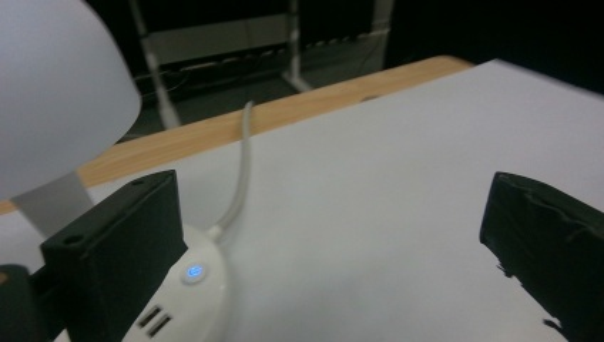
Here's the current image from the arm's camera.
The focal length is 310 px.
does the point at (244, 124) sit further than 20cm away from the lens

Yes.

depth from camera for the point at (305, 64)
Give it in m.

2.097m.

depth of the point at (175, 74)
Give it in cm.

184.3cm.

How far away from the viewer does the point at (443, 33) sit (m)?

1.009m.

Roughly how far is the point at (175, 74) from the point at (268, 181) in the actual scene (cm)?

180.5cm.

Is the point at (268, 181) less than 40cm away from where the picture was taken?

Yes.

